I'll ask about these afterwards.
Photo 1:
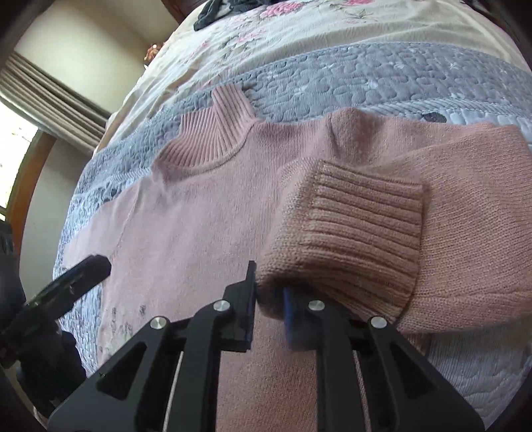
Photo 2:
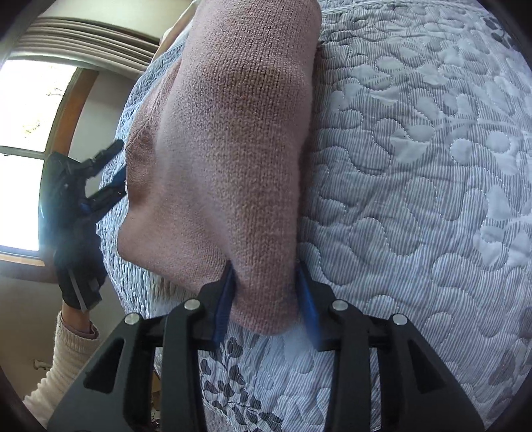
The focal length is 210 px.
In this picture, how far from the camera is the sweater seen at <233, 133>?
About 0.094 meters.

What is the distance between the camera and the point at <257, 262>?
It's roughly 0.102 meters from the lens.

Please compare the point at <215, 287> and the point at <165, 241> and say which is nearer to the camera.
The point at <215, 287>, I think.

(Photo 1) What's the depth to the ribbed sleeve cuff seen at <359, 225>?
Estimated at 0.103 meters.

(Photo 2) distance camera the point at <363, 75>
Approximately 0.103 meters.

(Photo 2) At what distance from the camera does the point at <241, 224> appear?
I'd say 0.101 meters.

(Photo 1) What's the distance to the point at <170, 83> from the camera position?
Its depth is about 0.417 meters.

